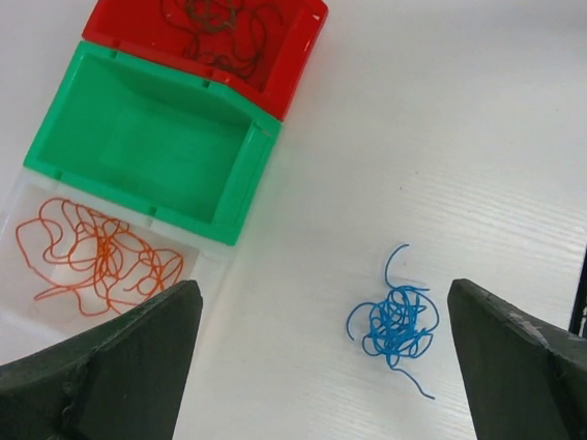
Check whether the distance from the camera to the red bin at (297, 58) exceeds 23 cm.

yes

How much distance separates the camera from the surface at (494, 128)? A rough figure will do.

40 cm

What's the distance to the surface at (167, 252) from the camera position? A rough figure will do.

43 cm

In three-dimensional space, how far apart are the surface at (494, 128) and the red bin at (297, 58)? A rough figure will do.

19 cm

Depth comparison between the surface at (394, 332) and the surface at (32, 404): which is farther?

the surface at (394, 332)

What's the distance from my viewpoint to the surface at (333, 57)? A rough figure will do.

44 cm

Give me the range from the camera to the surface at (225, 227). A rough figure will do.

39 cm

